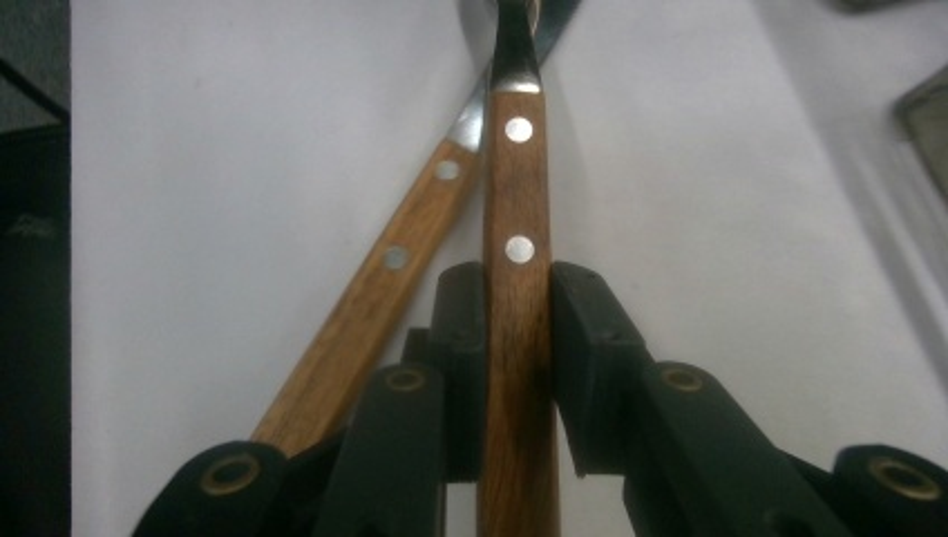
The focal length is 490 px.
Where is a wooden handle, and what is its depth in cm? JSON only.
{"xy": [305, 417], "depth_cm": 10.7}
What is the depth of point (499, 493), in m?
0.08
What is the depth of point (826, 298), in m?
0.13
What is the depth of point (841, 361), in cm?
12.8
